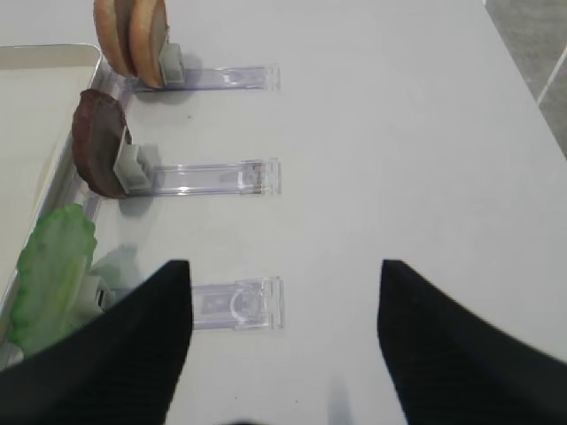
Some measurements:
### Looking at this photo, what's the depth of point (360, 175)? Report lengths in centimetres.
40.6 centimetres.

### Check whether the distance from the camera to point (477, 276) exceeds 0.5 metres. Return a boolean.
False

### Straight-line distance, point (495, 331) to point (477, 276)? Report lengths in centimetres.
28.4 centimetres.

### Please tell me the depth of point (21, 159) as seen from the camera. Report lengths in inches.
16.9 inches.

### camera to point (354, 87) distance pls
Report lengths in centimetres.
48.2 centimetres.

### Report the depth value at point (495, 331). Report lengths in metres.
0.082 metres.

